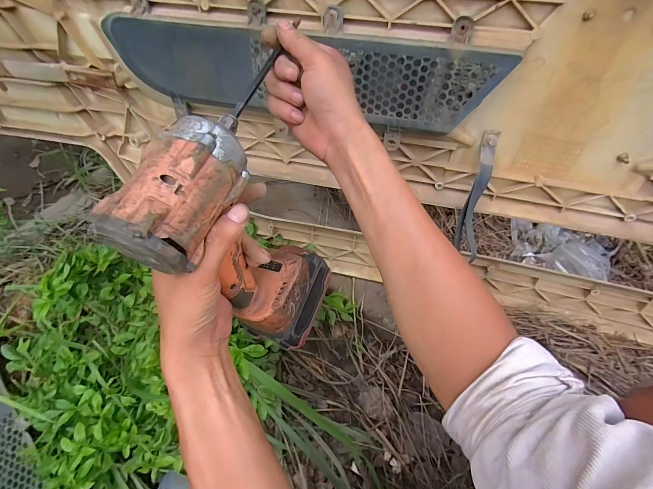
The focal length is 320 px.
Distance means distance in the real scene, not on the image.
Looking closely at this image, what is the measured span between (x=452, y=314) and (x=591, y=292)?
0.488m

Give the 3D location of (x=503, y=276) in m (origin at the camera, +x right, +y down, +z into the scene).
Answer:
(0.333, 0.061, 0.599)

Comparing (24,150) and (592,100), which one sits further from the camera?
(24,150)

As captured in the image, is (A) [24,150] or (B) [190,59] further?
(A) [24,150]

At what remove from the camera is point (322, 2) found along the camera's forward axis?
1.310 ft

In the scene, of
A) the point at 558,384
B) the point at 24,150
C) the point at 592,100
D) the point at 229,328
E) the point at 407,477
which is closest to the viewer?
the point at 558,384

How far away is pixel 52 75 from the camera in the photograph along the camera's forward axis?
0.518 meters

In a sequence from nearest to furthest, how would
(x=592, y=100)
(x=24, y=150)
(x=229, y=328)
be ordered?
(x=229, y=328) < (x=592, y=100) < (x=24, y=150)

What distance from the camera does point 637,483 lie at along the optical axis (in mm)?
143

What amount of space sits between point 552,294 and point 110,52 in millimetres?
858

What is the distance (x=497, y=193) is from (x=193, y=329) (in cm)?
46.7

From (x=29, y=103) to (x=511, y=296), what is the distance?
0.955 m

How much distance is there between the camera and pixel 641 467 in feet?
0.483

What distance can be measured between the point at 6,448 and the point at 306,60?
750 millimetres

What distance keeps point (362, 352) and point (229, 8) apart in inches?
23.96

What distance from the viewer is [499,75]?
37.1 cm

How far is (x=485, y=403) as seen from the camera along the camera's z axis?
8.74 inches

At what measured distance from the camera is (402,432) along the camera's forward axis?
0.567 meters

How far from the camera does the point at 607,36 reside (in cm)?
35.0

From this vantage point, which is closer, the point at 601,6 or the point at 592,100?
the point at 601,6

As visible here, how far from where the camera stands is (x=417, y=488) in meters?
0.520

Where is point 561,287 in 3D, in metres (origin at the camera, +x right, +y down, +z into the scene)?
(0.429, 0.078, 0.580)

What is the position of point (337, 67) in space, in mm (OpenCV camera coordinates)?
(10, -155, 278)
